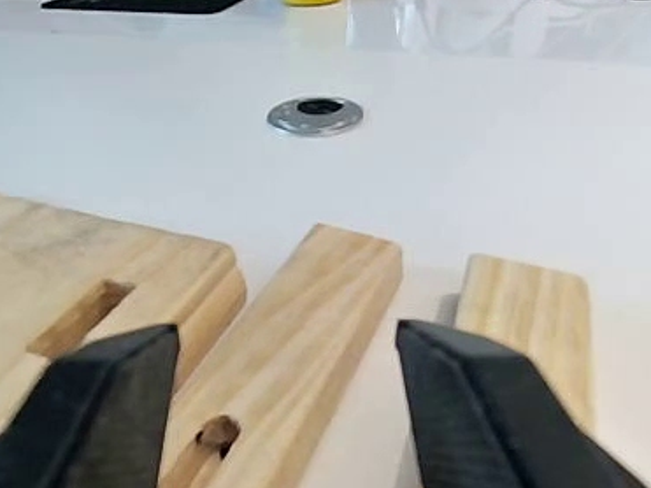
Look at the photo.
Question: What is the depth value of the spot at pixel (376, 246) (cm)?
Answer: 19.6 centimetres.

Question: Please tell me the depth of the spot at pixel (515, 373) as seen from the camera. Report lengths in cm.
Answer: 7.2 centimetres.

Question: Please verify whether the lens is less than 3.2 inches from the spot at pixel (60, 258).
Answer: No.

